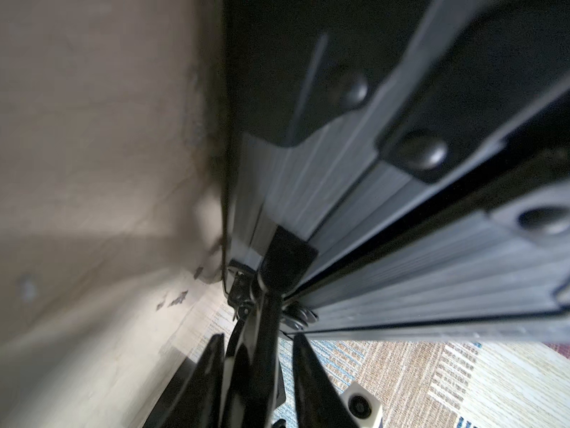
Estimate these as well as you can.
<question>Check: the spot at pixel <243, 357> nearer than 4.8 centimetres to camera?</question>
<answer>no</answer>
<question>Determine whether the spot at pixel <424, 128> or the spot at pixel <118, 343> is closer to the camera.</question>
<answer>the spot at pixel <424, 128></answer>
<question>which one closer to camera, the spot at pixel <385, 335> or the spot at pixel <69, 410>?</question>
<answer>the spot at pixel <69, 410></answer>
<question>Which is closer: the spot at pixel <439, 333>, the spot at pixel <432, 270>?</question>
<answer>the spot at pixel <432, 270></answer>
